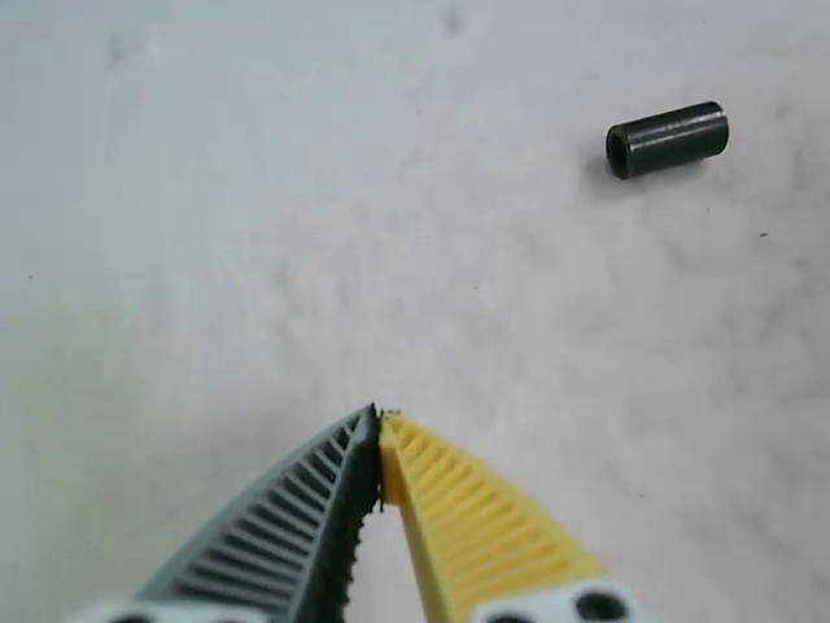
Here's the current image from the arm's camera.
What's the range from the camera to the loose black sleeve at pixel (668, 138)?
Estimated at 18.8 cm.
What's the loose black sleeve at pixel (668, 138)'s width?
Close to 1.8 cm.
